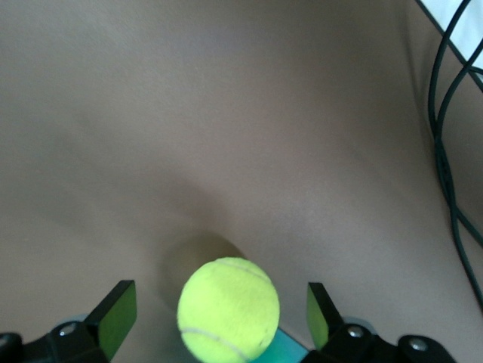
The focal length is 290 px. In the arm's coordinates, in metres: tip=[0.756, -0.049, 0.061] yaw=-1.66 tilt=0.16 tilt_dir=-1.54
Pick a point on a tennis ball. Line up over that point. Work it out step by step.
Tennis ball: pixel (229, 306)
Going straight down, the gripper lands at: (224, 289)
Offset right in the picture ≈ 0.002 m
Offset up in the picture ≈ -0.009 m
Picture right, in the arm's axes = (cos(yaw), sin(yaw)) = (cos(-1.66), sin(-1.66)) = (-0.089, -0.996)
Picture up, in the arm's axes = (-sin(yaw), cos(yaw)) = (0.996, -0.089)
Move = offset right × picture right + offset up × picture up = 0.002 × (-0.089, -0.996) + (-0.009) × (0.996, -0.089) = (-0.009, -0.001) m
New position = tip + move = (0.756, -0.049) + (-0.009, -0.001) = (0.747, -0.050) m
Distance to move = √((-0.009)² + (-0.001)²) = 0.009 m
Lined up already (within 0.02 m)? 0.009 < 0.02, so yes
